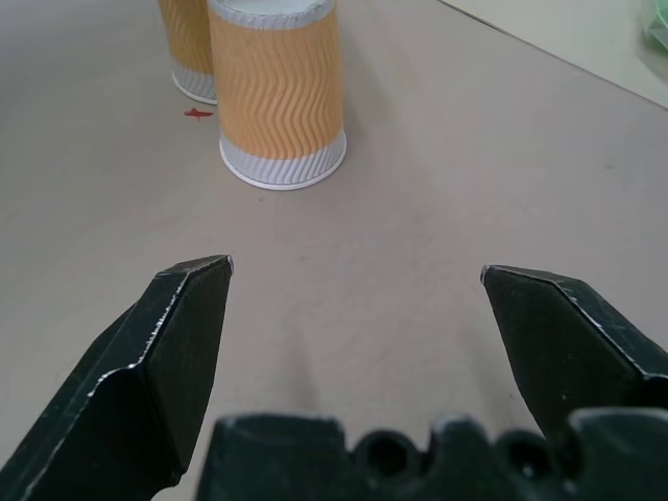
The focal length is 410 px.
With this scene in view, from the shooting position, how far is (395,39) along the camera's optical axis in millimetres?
324

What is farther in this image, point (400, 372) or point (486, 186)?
point (486, 186)

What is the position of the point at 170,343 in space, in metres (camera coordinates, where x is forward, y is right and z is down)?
(0.065, -0.025, 0.015)

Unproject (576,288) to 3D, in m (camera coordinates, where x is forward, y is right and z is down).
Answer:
(0.074, 0.045, 0.007)

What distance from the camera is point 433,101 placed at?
0.281m

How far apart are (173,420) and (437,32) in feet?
1.160

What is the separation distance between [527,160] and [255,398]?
20.8cm

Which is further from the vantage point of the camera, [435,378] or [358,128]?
[358,128]

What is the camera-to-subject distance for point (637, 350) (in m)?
0.061

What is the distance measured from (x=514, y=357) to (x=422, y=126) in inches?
8.07

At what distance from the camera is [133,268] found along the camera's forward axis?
0.655ft

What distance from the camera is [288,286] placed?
0.647 ft

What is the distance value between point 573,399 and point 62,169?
26.3 cm

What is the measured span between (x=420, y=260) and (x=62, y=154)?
0.214 metres

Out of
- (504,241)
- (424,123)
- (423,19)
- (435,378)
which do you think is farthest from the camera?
(423,19)

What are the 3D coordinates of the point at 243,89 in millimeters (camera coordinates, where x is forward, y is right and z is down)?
(186, -38, -72)

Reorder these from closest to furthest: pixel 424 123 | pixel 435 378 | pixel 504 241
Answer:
pixel 435 378 → pixel 504 241 → pixel 424 123

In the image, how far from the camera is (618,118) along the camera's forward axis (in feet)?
0.915

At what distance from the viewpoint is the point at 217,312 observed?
0.303ft

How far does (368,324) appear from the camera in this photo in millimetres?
188

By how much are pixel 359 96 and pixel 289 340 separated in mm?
179

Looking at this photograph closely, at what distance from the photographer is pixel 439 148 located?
255mm

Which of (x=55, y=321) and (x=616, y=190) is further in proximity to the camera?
(x=616, y=190)
